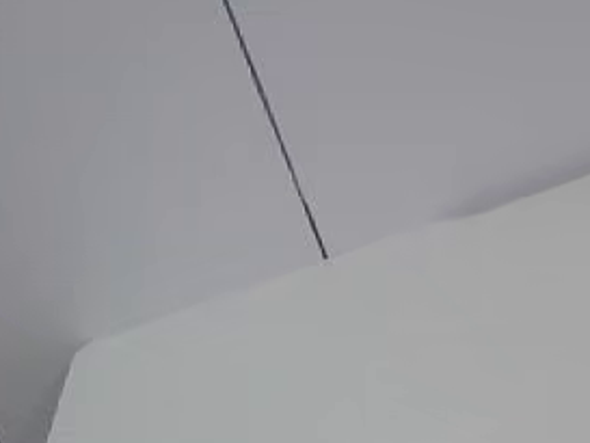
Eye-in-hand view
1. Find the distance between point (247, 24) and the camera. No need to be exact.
approx. 101 centimeters
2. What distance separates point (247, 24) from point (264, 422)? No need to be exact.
approx. 38 centimeters
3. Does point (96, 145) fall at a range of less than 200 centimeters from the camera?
yes
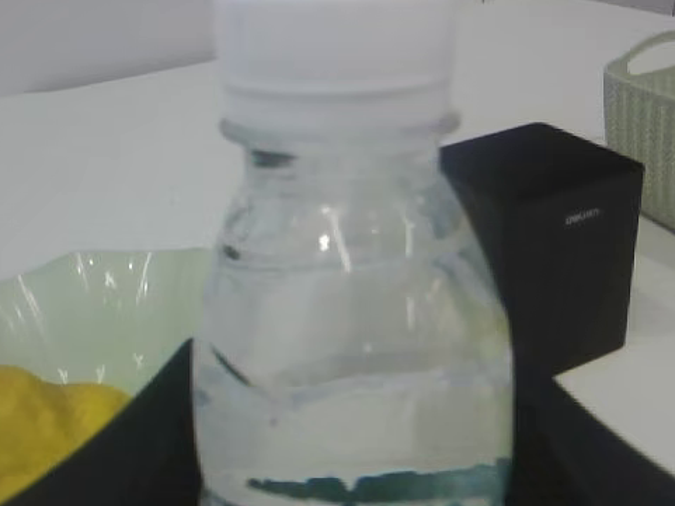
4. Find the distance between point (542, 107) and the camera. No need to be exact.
approx. 65 centimeters
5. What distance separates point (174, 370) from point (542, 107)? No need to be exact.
approx. 60 centimeters
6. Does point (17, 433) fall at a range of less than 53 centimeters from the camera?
yes
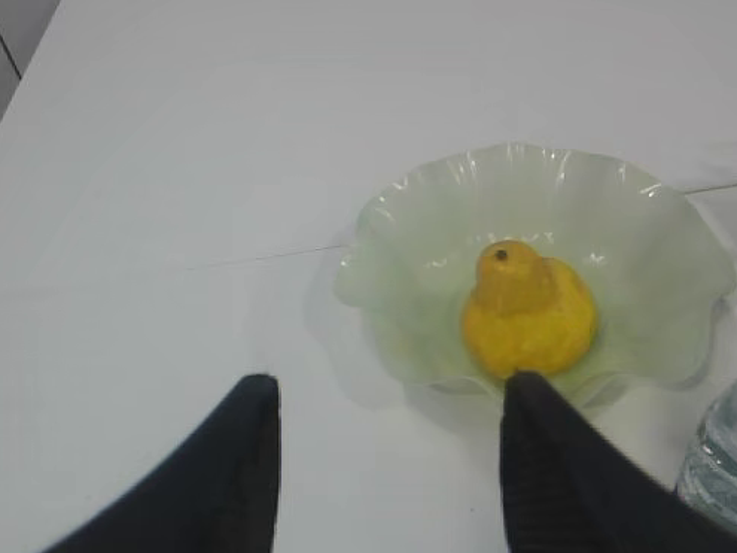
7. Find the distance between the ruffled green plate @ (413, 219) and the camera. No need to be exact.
approx. 48 centimeters
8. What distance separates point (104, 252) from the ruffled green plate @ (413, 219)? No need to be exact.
approx. 24 centimeters
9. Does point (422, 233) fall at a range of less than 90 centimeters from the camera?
yes
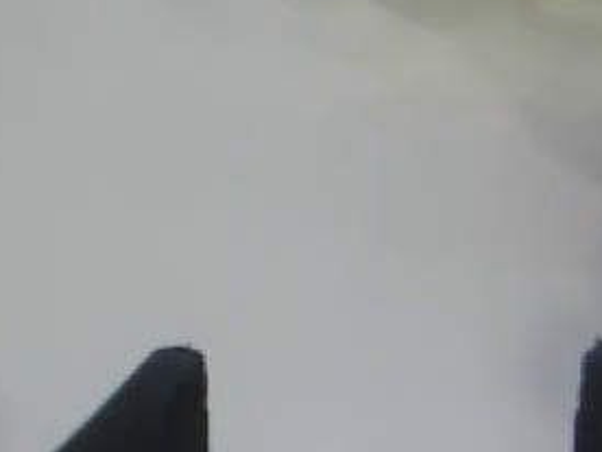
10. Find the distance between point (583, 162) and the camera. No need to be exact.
approx. 35 centimeters
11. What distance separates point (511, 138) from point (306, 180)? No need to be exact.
approx. 7 centimeters
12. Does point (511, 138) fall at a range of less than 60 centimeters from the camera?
yes
